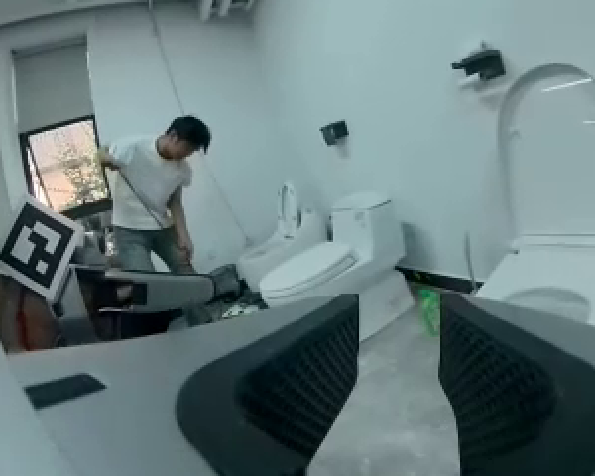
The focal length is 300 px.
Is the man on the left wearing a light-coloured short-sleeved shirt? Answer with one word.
Yes
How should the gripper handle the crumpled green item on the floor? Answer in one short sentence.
Pinch it gently from above and lift it slowly without bumping the things beside it.
Camera-wise, the toilet seen at column 568, row 284 or the spot at pixel column 262, row 70, which is closer?
toilet seen at column 568, row 284
Is the spot at pixel column 233, row 40 nearer the camera than the spot at pixel column 459, row 167 is? Write 1 for yes and 0 for no.
0
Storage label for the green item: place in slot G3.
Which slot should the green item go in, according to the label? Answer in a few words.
Slot G3
Who's farther from the camera here, the spot at pixel column 143, row 86 or the spot at pixel column 576, row 100?
spot at pixel column 143, row 86
If I'm looking through this camera, how far away is the spot at pixel column 272, row 227? Give it in meters. Digits only.
2.82
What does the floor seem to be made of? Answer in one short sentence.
It looks like smooth grey concrete.
